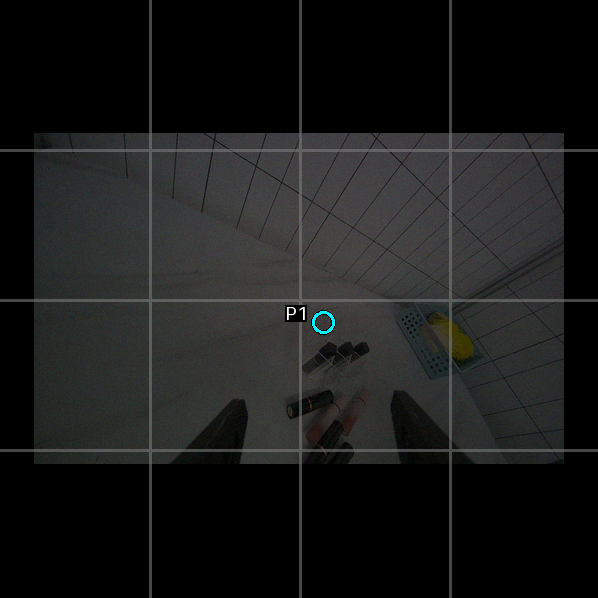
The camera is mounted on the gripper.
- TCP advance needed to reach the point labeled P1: 28.8 centimetres
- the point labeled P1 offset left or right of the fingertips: right by 3.5 centimetres
